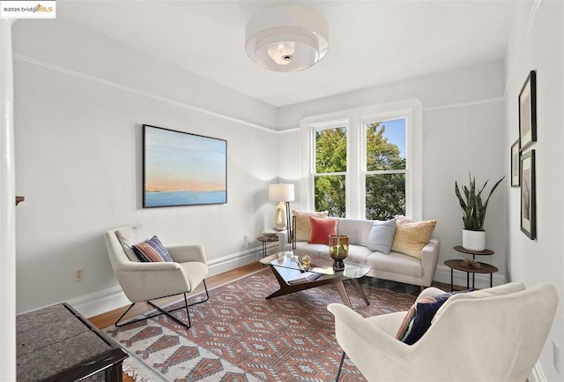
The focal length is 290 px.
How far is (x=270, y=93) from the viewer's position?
4465 millimetres

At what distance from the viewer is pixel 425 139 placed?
3.80m

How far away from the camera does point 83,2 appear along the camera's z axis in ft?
7.70

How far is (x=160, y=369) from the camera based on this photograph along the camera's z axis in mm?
1929

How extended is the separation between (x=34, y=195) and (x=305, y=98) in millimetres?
3673

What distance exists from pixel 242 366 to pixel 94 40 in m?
3.11

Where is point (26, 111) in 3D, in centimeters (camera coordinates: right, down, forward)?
(-206, -64, 236)

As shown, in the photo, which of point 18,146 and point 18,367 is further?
point 18,146

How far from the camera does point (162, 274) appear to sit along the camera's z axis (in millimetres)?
2432

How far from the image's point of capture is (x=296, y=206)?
495cm

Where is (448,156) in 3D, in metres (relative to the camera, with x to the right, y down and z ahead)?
(2.06, -0.43, 3.64)

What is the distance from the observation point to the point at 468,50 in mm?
3133

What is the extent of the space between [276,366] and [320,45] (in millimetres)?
2479

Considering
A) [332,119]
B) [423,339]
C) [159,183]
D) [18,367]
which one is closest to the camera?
[18,367]

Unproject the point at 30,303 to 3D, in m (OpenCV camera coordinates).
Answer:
(-2.05, 0.92, 2.38)

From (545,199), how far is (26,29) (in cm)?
385

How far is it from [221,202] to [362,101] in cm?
250

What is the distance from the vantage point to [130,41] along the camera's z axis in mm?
2924

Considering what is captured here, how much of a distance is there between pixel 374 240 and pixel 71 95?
348 centimetres

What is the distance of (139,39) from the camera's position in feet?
9.48

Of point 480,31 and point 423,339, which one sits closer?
point 423,339

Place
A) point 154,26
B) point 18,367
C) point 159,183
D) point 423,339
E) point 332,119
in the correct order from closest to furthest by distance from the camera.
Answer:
point 18,367
point 423,339
point 154,26
point 159,183
point 332,119

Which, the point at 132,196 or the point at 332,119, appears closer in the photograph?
the point at 132,196
